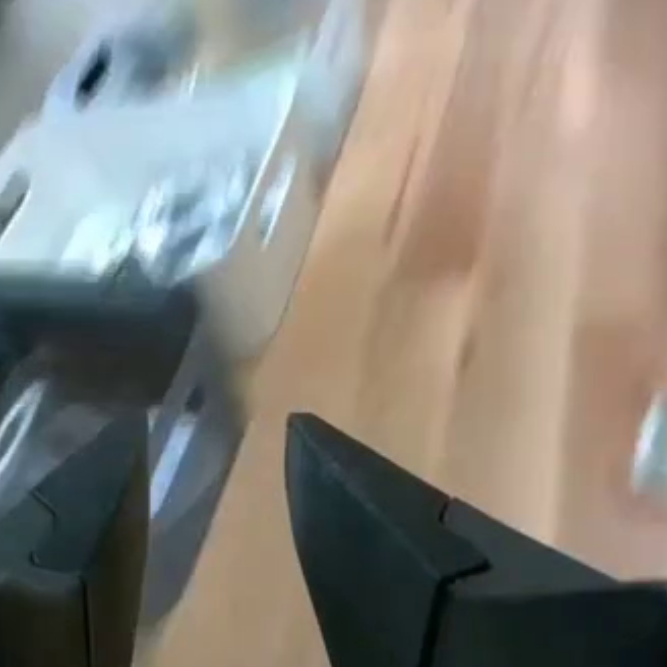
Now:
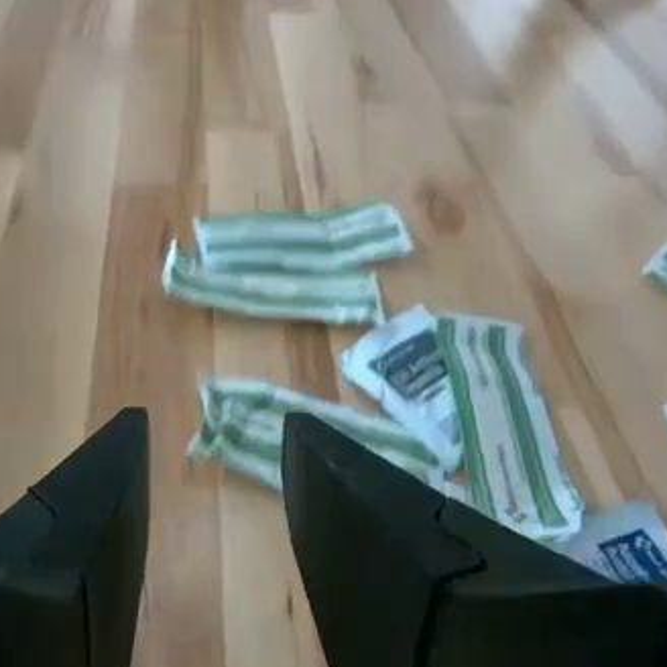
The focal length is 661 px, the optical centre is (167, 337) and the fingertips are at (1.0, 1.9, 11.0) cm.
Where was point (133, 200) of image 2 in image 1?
[599, 338]
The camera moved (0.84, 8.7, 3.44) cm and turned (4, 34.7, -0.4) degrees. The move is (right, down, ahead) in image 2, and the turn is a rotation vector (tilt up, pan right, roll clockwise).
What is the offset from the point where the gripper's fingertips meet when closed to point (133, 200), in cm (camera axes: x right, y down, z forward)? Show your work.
Match in image 1: (599, 338)
Lens distortion: small
Without the rotation = (599, 338) rotated by (-4, -34.7, 0.4) degrees = (149, 383)
Shift in y = 383 - 200 = 183 px
Pixels from centre = 383 - 337 = 46 px
Depth = (focal length * move down - pixels from centre * move ahead) / shift = (661 * 8.7 - 46 * 3.44) / 183 = (5750.7 - 158.24) / 183 = 5592.46 / 183 = 30.6 cm
Right of the camera = (x - centre x) * depth / focal length = (133 - 167) * 30.6 / 661 = -1.6 cm
Down from the camera = (y - centre y) * depth / focal length = (200 - 337) * 30.6 / 661 = -6.3 cm
From the fingertips = (right, down, depth) - fingertips = (-1.6, -6.3, 30.6) - (1.0, 1.9, 11.0) = (-2.6, -8.2, 19.6) cm
Is that point where the fingertips would close? no
